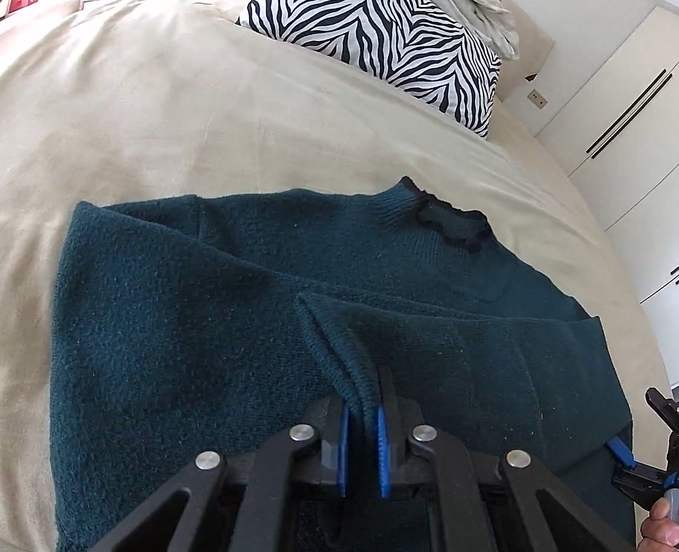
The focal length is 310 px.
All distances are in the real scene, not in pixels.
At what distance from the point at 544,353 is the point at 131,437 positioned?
272 millimetres

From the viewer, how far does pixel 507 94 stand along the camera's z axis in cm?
151.6

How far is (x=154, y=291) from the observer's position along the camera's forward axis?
0.108 meters

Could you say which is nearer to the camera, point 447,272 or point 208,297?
point 208,297

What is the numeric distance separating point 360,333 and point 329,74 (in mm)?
417

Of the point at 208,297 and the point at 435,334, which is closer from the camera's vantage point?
the point at 208,297

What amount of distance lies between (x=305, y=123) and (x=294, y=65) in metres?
0.190

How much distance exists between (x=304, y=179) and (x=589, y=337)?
35.6 cm

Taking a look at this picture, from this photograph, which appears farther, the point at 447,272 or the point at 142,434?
the point at 447,272

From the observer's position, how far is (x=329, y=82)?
1.192 feet

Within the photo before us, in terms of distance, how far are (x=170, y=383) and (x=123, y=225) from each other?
7.1cm

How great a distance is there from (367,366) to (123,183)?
0.560 feet

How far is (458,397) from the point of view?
5.65 inches

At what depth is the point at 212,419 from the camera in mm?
99

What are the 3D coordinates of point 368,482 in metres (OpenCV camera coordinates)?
(0.010, 0.077, 0.095)

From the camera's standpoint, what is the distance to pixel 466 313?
19.6 centimetres

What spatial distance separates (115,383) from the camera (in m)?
0.086

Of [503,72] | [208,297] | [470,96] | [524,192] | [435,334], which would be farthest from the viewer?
[503,72]

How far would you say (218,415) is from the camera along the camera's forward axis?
0.331 ft

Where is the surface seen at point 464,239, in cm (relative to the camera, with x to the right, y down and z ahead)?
(10.5, -3.2, 24.4)

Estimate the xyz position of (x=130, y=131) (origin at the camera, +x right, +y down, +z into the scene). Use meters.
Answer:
(-0.154, -0.107, 0.168)

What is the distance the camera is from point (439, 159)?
0.357 meters

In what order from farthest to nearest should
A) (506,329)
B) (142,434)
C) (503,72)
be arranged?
(503,72), (506,329), (142,434)
